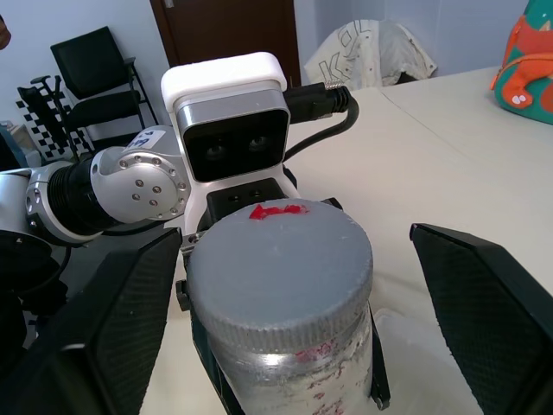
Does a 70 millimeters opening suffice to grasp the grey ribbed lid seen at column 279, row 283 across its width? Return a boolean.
true
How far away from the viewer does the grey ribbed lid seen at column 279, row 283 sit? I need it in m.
Close to 0.08 meters.
